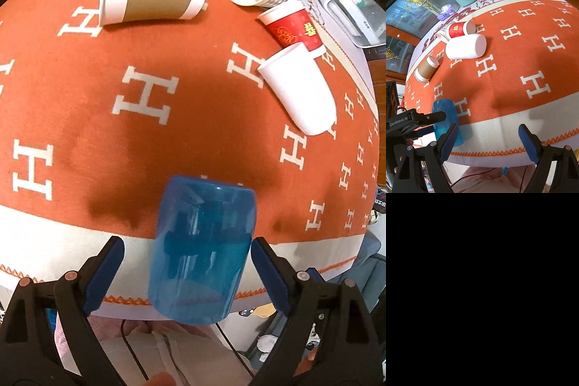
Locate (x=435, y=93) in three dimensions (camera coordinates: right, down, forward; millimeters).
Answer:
(-159, -13, 284)

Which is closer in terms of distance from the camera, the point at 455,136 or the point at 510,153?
the point at 455,136

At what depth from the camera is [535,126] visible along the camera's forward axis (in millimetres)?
140

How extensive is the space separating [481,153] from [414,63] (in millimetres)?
697

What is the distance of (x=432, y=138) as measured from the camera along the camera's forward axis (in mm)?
273

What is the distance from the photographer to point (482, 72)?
0.207m

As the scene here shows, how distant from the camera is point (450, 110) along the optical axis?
18.8 centimetres

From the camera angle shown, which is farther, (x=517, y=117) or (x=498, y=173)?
(x=498, y=173)

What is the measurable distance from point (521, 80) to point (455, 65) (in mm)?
195

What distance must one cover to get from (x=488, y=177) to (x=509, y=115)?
306 millimetres

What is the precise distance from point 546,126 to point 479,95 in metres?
0.152

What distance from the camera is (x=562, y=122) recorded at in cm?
11.4

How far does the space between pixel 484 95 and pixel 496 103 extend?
0.106 ft

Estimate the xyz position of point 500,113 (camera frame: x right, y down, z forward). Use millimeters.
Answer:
(36, 34, 174)

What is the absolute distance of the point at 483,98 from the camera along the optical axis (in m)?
0.196

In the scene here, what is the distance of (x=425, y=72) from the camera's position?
269mm

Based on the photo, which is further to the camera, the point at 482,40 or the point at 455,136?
the point at 482,40

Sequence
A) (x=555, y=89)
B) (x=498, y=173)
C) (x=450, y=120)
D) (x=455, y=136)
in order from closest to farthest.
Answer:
(x=455, y=136) → (x=555, y=89) → (x=450, y=120) → (x=498, y=173)

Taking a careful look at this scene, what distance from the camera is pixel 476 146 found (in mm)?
188

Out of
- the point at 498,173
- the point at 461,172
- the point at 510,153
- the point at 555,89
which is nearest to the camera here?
the point at 555,89

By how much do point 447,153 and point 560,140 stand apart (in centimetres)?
18.8

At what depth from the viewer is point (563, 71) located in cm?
12.3

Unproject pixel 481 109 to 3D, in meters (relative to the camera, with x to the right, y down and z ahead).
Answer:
(-0.002, 0.028, 0.195)
